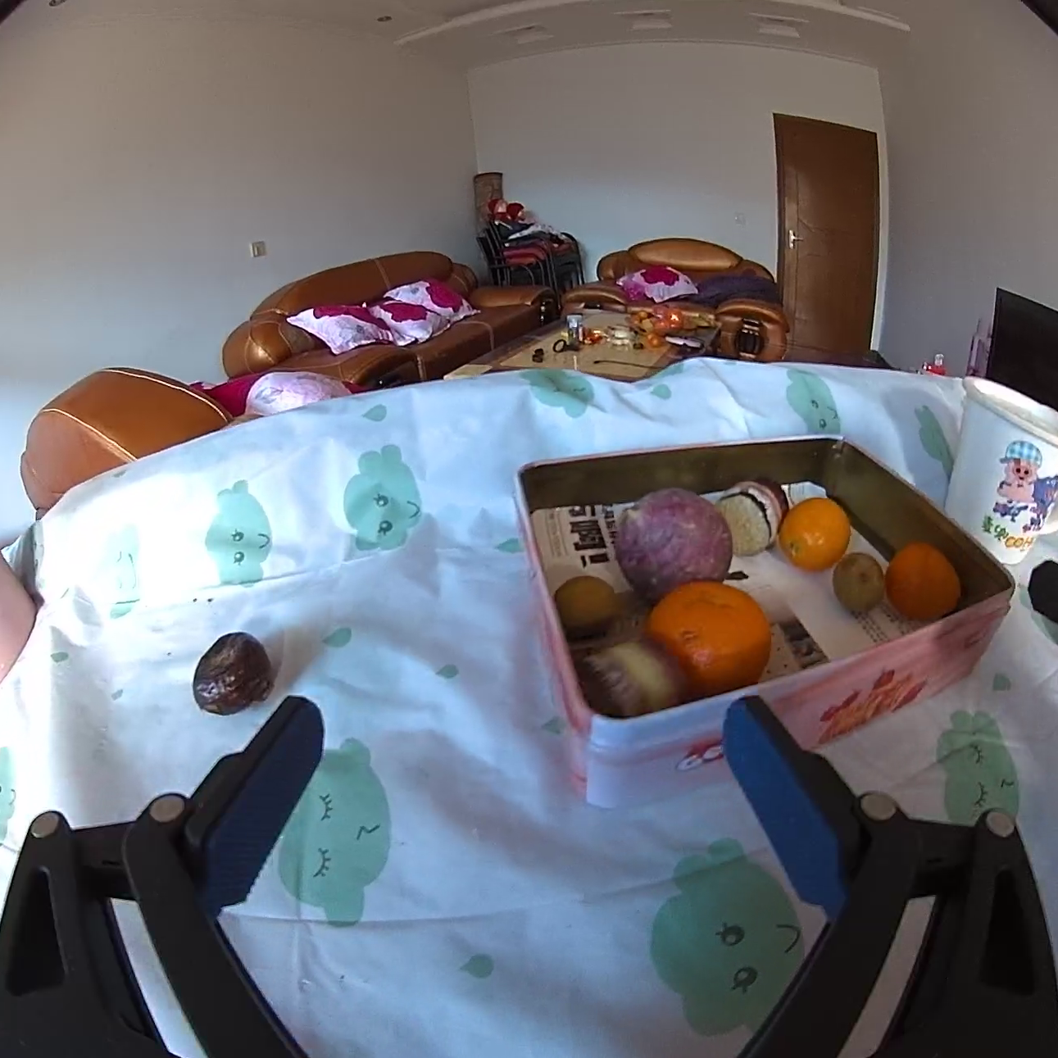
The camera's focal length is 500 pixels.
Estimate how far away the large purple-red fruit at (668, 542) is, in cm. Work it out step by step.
True size: about 4.7 cm
Endpoints: (617, 558), (727, 524)
Apparent size = sqrt((727 - 617)^2 + (558 - 524)^2) = 115 px
Distance from the camera = focal length * true size / apparent size = 500 * 4.7 / 115 = 20.4 cm
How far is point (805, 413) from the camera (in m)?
0.283
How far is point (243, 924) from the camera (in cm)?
11.1
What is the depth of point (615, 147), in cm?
306.2
